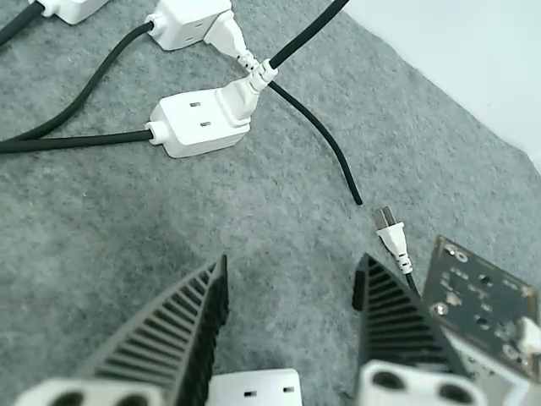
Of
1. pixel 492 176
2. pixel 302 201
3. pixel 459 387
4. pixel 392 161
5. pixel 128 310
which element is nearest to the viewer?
pixel 459 387

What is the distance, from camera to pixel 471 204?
0.319 metres

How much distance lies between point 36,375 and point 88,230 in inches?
1.88

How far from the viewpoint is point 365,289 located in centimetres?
10.7

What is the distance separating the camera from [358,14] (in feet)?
1.060

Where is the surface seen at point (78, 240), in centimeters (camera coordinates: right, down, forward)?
(-6.4, 1.4, 13.5)

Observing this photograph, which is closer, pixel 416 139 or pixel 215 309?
pixel 215 309

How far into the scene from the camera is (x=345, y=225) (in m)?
0.219

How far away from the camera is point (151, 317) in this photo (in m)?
0.092

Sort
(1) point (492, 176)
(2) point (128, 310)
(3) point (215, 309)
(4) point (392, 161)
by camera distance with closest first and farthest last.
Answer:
(3) point (215, 309) → (2) point (128, 310) → (4) point (392, 161) → (1) point (492, 176)

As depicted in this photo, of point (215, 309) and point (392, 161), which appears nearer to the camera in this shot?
point (215, 309)

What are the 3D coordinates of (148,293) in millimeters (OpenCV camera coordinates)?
(-43, 36, 146)

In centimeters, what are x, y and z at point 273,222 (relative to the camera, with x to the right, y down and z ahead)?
(0.6, 1.1, 19.2)

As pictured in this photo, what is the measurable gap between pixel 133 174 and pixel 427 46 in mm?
314

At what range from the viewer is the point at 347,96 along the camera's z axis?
257mm

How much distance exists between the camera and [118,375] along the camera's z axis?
7.6 centimetres

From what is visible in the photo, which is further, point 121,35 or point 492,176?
point 492,176

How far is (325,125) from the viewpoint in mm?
235

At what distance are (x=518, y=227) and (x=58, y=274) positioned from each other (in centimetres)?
38.8

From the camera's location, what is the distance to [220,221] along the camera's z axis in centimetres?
17.5

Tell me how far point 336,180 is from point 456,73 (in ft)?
0.785

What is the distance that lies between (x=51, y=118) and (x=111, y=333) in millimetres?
82

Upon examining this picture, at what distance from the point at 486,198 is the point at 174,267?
0.980 feet
